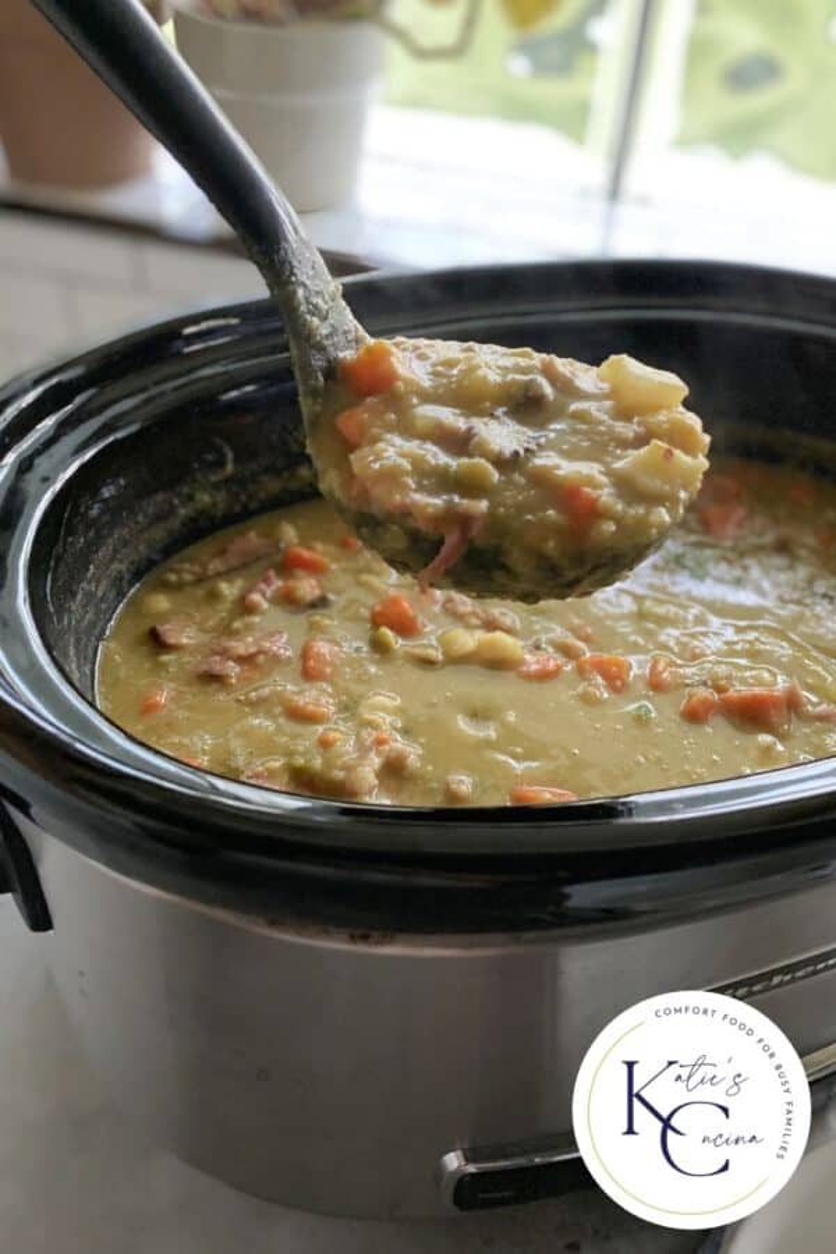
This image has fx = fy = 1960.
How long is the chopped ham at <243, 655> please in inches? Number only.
0.9
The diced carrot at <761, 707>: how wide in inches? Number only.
0.4
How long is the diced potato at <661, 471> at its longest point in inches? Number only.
0.7
